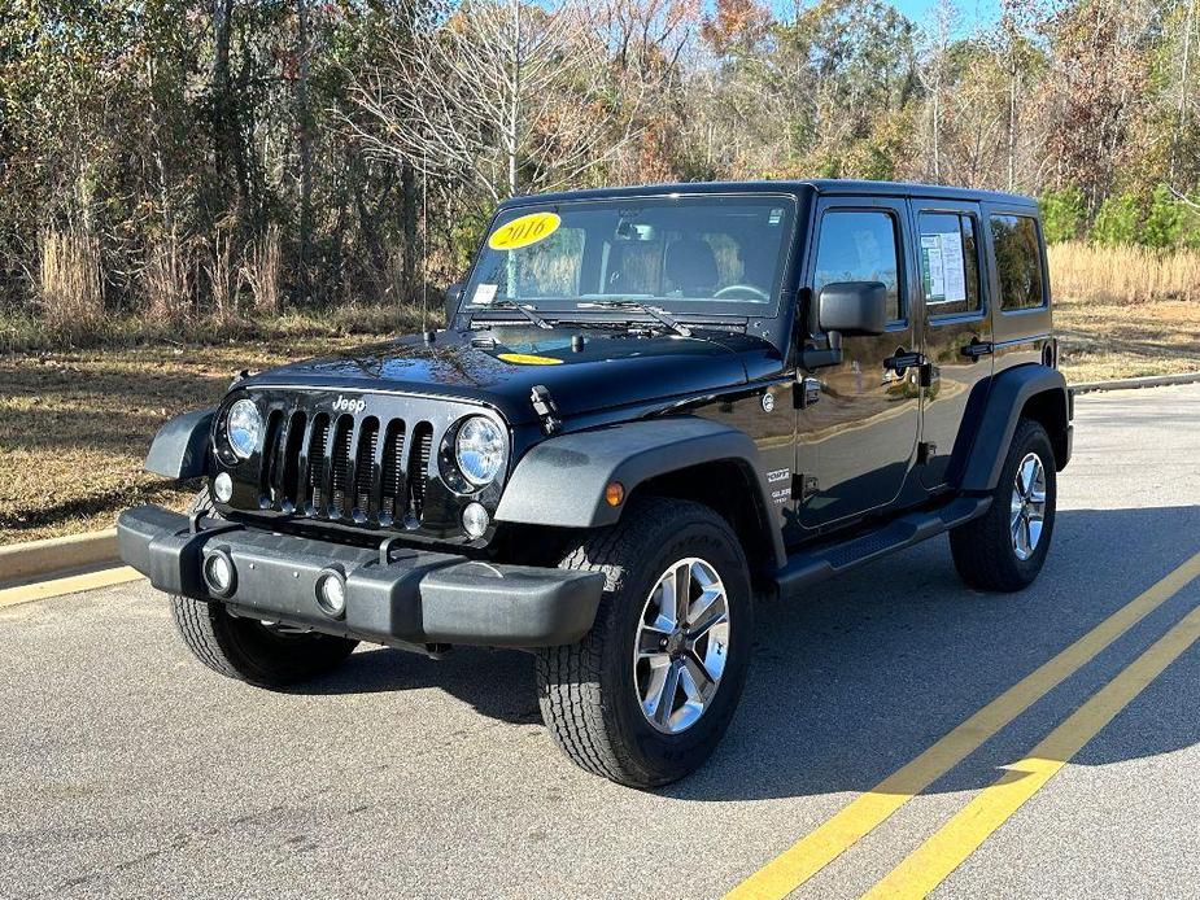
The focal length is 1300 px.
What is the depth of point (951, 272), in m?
5.992
